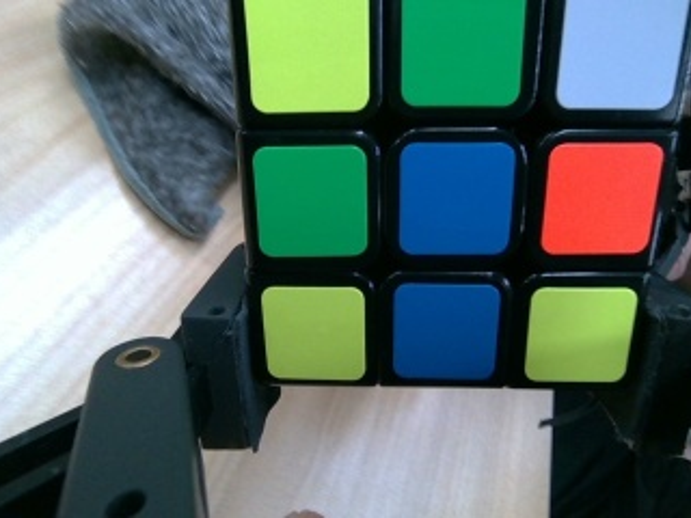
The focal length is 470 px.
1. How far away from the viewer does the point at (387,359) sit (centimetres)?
8.2 centimetres.
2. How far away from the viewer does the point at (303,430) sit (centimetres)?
16.8 centimetres.
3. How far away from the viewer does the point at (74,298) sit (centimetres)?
15.1 centimetres.
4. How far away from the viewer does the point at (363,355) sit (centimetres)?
8.1 centimetres.
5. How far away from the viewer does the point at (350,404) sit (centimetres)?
18.4 centimetres.
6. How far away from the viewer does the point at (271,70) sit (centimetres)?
6.6 centimetres.
